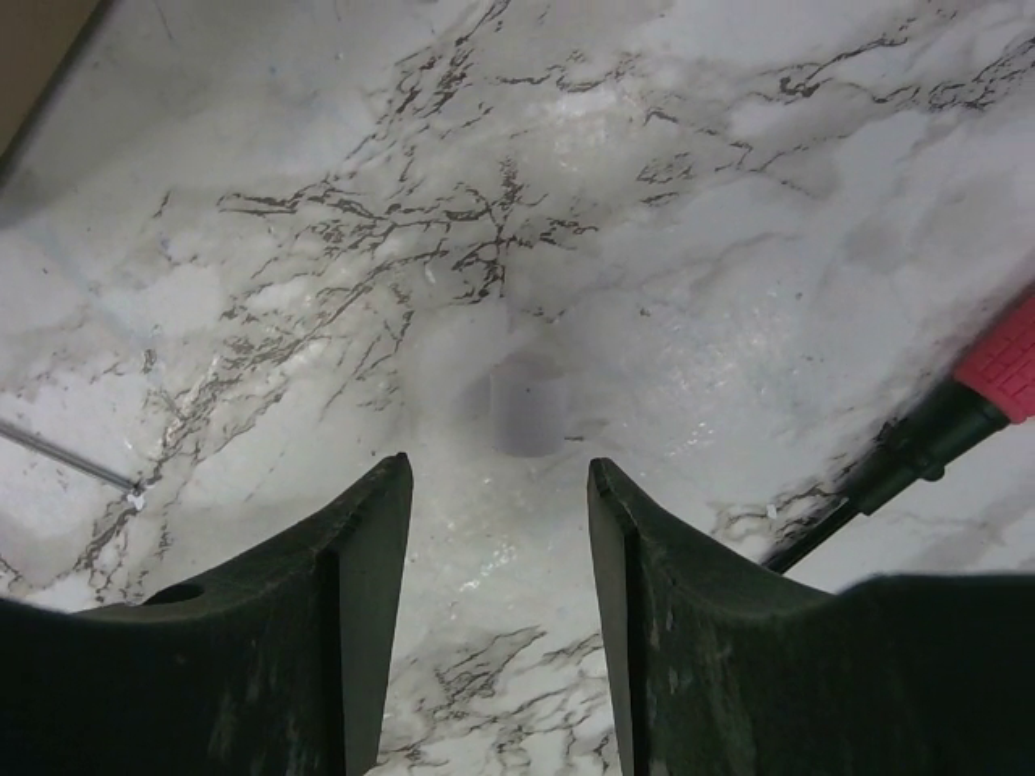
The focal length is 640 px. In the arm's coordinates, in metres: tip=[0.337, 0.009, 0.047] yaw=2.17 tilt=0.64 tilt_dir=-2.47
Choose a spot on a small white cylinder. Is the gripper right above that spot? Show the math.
Small white cylinder: at (526, 383)
Where the gripper would land: (509, 433)
Offset right in the image ~ 0.005 m
Offset up in the image ~ 0.015 m
Image right, in the arm's axes = (cos(yaw), sin(yaw)) = (cos(2.17), sin(2.17)) = (-0.564, 0.826)
Image up, in the arm's axes = (-sin(yaw), cos(yaw)) = (-0.826, -0.564)
Move = offset right * image right + offset up * image up = 0.005 * (-0.564, 0.826) + 0.015 * (-0.826, -0.564) = (-0.015, -0.004) m
Goal = tip + move = (0.337, 0.009) + (-0.015, -0.004) = (0.322, 0.005) m
Distance to move = sqrt((-0.015)**2 + (-0.004)**2) = 0.016 m
Lined up (within 0.02 m)? 0.016 < 0.02, so yes
